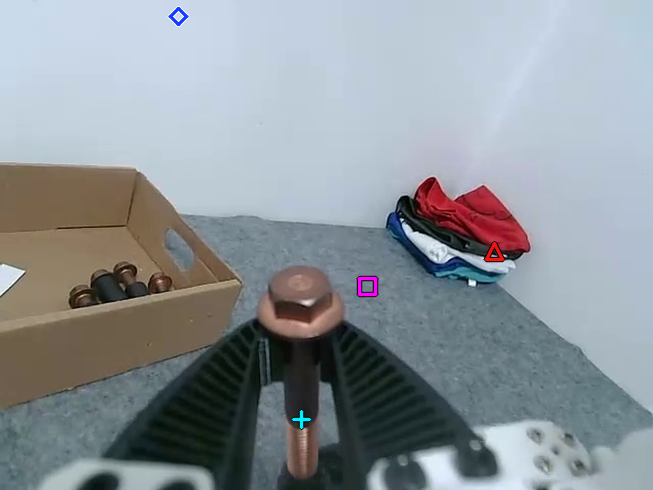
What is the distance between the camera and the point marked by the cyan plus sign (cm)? ~13.8 centimetres
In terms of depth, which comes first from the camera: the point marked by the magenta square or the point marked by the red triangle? the point marked by the magenta square
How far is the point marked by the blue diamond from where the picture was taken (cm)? ~44.4 centimetres
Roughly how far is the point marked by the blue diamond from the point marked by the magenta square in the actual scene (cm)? ~36.3 centimetres
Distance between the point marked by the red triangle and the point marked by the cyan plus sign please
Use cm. ~62.1 centimetres
